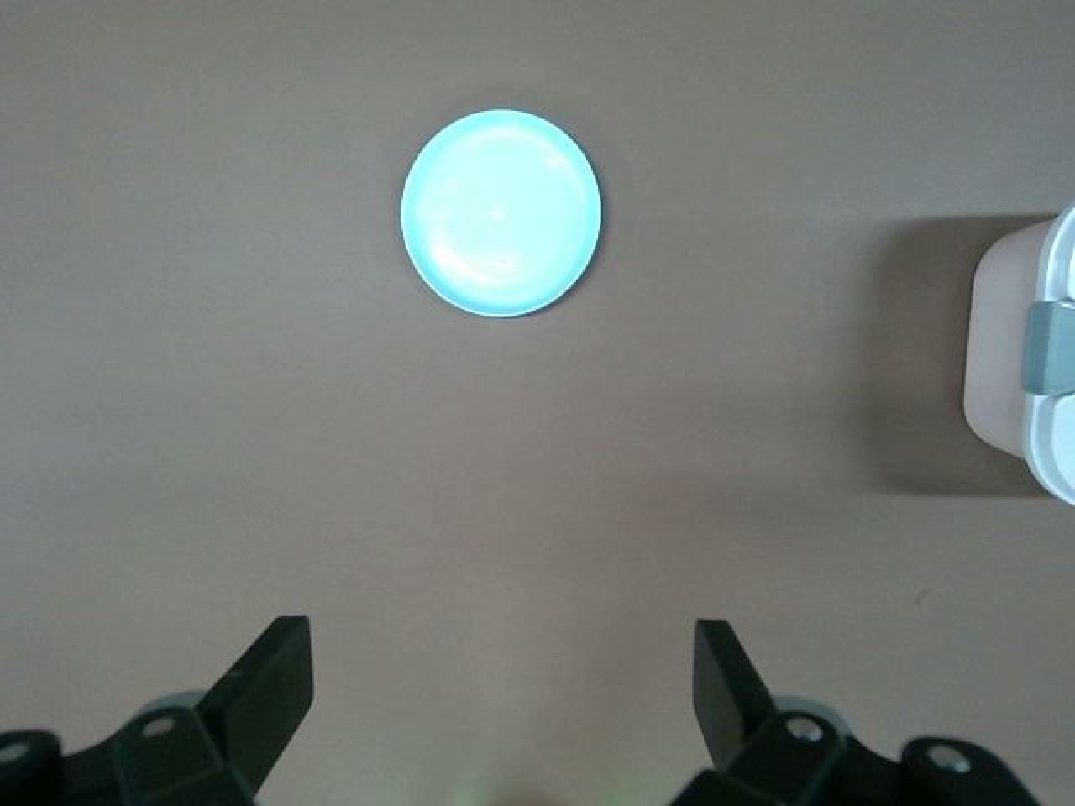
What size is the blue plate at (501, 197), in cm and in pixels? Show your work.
True size ≈ 18.7 cm
Edge pixels: (501, 109), (501, 316)
Size in pixels = 316 - 109 = 207 px
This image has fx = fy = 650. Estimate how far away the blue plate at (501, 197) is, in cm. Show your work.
Distance from the camera = focal length · true size / size in pixels = 650 · 18.7 / 207 = 58.7 cm
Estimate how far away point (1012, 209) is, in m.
0.579
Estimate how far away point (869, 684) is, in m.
0.651
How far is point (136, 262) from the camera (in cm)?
65.2
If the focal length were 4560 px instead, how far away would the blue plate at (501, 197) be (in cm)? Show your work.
Distance from the camera = focal length · true size / size in pixels = 4560 · 18.7 / 207 = 411.9 cm
